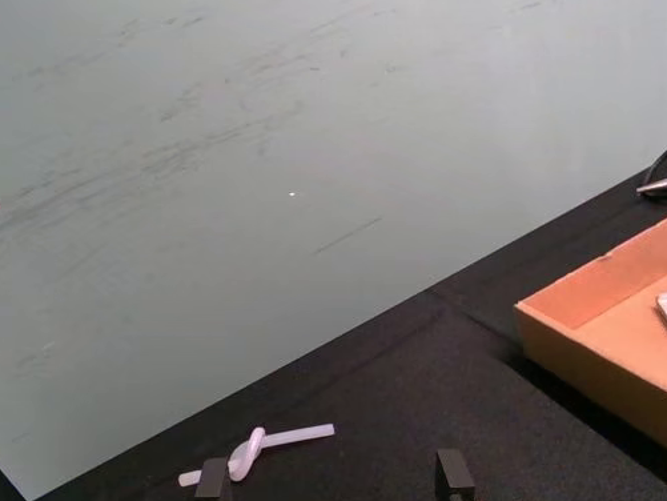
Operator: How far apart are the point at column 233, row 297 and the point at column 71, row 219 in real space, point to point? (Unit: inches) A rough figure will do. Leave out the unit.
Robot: 9
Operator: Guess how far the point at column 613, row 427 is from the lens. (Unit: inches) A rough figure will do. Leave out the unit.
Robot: 10
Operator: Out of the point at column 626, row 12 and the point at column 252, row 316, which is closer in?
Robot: point at column 252, row 316
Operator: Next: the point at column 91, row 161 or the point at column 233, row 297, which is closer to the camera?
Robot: point at column 91, row 161
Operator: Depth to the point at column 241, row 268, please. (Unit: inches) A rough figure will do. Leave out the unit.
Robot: 27
